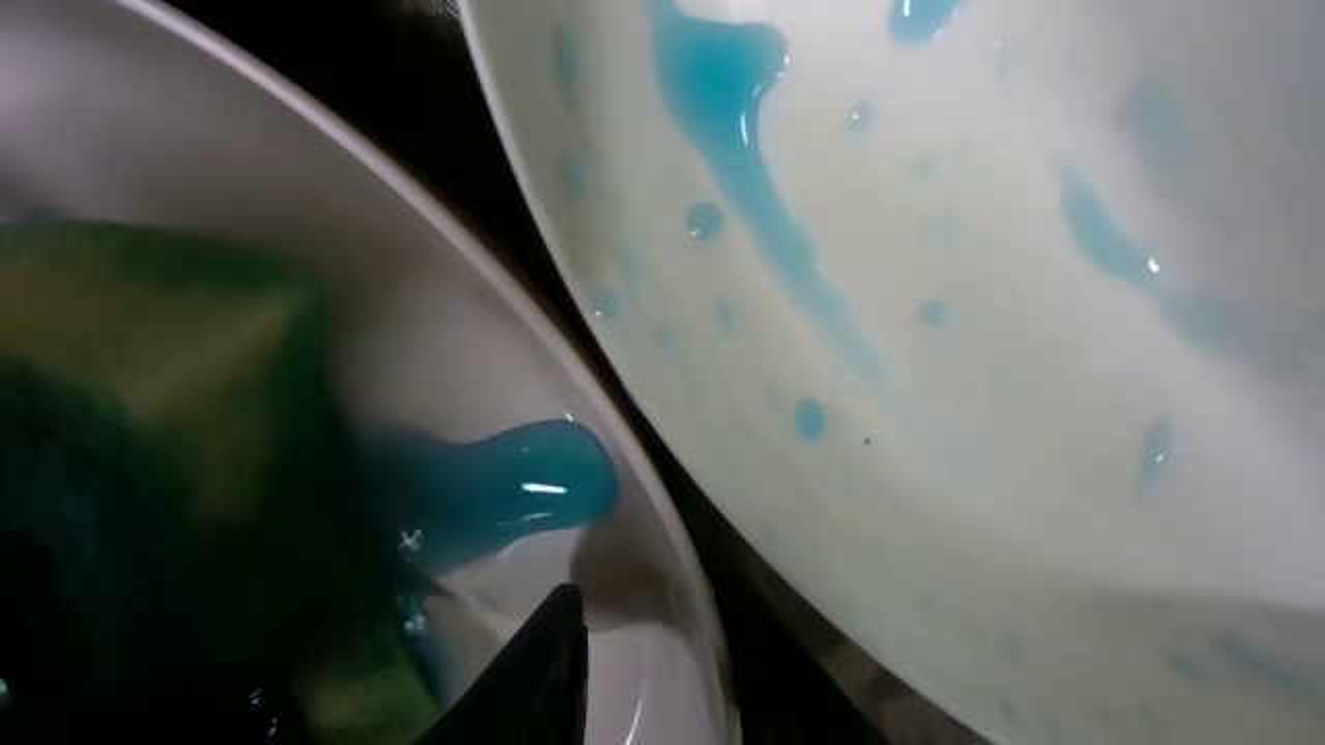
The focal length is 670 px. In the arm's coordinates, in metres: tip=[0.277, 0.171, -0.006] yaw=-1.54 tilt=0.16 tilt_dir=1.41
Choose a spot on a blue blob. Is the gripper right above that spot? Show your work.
Blue blob: at (508, 481)
Spot straight below the gripper: (658, 602)
Error right in the picture ≈ -0.023 m
Error up in the picture ≈ 0.016 m
Picture right, in the arm's axes = (cos(yaw), sin(yaw)) = (cos(-1.54), sin(-1.54)) = (0.031, -1.000)
Picture up, in the arm's axes = (-sin(yaw), cos(yaw)) = (1.000, 0.031)
Move = error right × picture right + error up × picture up = -0.023 × (0.031, -1.000) + 0.016 × (1.000, 0.031) = (0.015, 0.023) m
Goal = tip + move = (0.277, 0.171) + (0.015, 0.023) = (0.292, 0.194) m
Length of the move = √(0.015² + 0.023²) = 0.027 m
Lined up (within 0.02 m)? 0.027 ≥ 0.02, so no
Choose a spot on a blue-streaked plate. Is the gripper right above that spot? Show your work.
Blue-streaked plate: at (994, 311)
Spot straight below the gripper: (658, 602)
Error right in the picture ≈ 0.039 m
Error up in the picture ≈ 0.045 m
Picture right, in the arm's axes = (cos(yaw), sin(yaw)) = (cos(-1.54), sin(-1.54)) = (0.031, -1.000)
Picture up, in the arm's axes = (-sin(yaw), cos(yaw)) = (1.000, 0.031)
Move = error right × picture right + error up × picture up = 0.039 × (0.031, -1.000) + 0.045 × (1.000, 0.031) = (0.046, -0.038) m
Goal = tip + move = (0.277, 0.171) + (0.046, -0.038) = (0.323, 0.133) m
Length of the move = √(0.046² + (-0.038)²) = 0.060 m
Lined up (within 0.02 m)? 0.060 ≥ 0.02, so no
